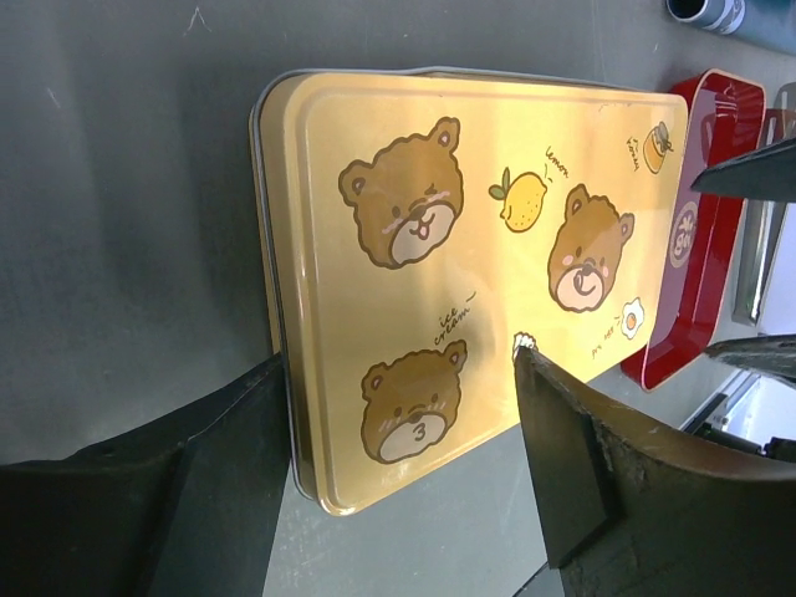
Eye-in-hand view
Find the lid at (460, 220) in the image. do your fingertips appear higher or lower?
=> Lower
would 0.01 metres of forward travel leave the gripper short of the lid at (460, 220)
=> Yep
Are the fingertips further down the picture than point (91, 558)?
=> Nope
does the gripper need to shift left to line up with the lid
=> Nope
